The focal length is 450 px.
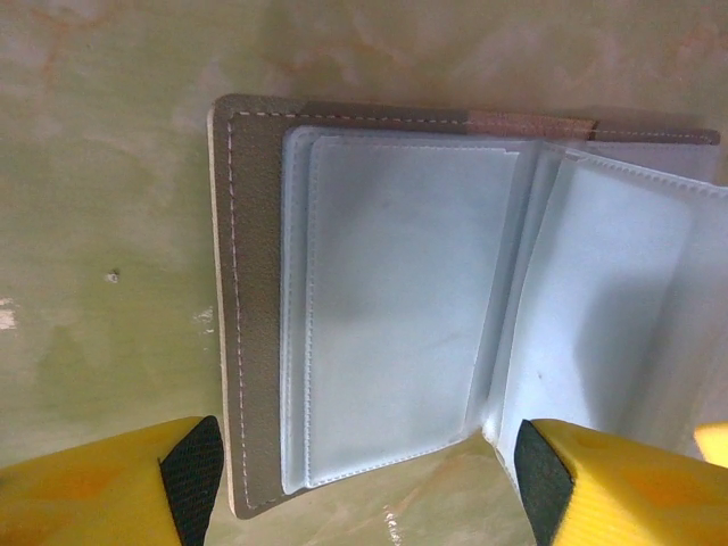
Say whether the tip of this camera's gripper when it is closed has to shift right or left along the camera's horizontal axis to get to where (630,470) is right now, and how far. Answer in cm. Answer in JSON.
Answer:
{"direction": "right", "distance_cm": 3.9}

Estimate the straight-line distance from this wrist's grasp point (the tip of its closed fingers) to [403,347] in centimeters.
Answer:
2.5

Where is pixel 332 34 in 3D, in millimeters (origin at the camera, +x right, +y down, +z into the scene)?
(-6, -48, 90)

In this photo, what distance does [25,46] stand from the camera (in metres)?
0.07

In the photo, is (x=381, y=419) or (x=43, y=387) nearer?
(x=43, y=387)

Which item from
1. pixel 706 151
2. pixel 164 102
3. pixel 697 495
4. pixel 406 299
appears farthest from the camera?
pixel 706 151

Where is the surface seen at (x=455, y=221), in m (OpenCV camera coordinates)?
(0.022, -0.012, 0.107)

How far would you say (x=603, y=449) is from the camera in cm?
7.3

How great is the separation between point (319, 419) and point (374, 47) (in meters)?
0.09

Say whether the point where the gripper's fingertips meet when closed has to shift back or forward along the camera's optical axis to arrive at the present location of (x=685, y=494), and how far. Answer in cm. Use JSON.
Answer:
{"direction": "back", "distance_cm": 3.3}

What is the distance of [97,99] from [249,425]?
77mm

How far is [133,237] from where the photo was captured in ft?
0.29

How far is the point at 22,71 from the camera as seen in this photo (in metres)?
0.07

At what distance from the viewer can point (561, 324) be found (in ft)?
0.37

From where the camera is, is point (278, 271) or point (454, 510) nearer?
point (278, 271)

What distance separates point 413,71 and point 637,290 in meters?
0.07

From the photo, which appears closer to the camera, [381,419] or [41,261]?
[41,261]

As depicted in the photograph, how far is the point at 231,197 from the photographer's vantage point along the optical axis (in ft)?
0.29

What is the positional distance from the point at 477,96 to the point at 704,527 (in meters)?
0.09

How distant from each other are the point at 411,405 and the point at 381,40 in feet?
0.31

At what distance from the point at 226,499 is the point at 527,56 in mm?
142

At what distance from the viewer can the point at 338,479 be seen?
12.6 cm

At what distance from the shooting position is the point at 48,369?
0.09m

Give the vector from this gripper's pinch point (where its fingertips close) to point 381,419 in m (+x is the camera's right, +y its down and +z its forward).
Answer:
(0.004, 0.011, 0.029)

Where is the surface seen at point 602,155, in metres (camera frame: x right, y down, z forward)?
(0.068, -0.034, 0.127)

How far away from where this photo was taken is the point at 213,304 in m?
0.10

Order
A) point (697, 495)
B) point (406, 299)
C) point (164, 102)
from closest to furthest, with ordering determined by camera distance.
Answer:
point (697, 495) → point (164, 102) → point (406, 299)
